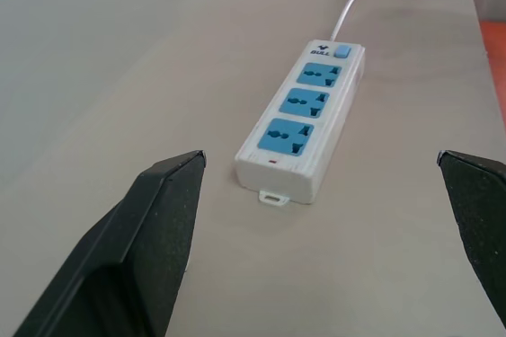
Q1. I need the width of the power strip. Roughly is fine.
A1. 6 centimetres

